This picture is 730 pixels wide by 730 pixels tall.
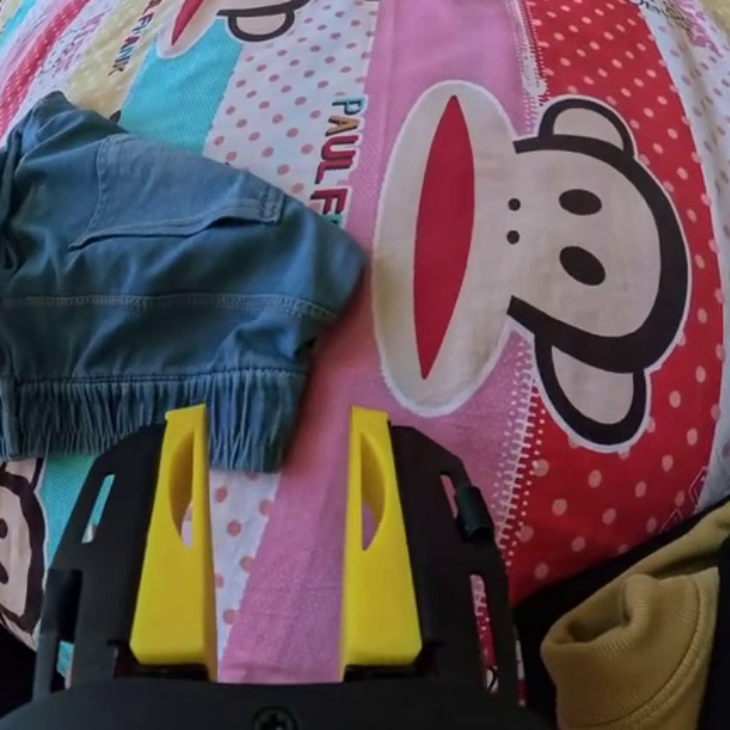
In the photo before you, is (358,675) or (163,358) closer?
(358,675)

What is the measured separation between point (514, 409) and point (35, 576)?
0.31 m

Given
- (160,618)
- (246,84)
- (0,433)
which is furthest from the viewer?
(246,84)

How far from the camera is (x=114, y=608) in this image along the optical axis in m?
0.05

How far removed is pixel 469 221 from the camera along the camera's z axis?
19.5 centimetres

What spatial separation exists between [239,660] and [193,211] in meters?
0.25

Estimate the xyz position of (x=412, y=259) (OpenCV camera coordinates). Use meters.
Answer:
(0.024, -0.052, 0.195)

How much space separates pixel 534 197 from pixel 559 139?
4.7 centimetres

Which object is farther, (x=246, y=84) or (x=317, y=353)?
(x=246, y=84)

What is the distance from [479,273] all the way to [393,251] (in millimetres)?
43

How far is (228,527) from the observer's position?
174mm

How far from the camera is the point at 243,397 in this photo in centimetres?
17.7

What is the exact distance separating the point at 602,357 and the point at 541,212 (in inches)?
2.99

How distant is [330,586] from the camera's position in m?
0.16

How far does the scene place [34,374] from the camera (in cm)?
18.7

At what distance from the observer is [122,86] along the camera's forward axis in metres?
0.27

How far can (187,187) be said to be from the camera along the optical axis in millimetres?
210

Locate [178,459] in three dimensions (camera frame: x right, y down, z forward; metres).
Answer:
(-0.045, 0.023, 0.087)

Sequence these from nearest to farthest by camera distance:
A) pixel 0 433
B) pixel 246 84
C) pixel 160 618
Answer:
pixel 160 618
pixel 0 433
pixel 246 84

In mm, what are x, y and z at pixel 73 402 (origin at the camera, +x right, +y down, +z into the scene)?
(-174, 18, 191)

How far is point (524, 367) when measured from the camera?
176mm

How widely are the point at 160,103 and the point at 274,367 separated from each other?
0.26 metres

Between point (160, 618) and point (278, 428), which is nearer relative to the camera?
point (160, 618)
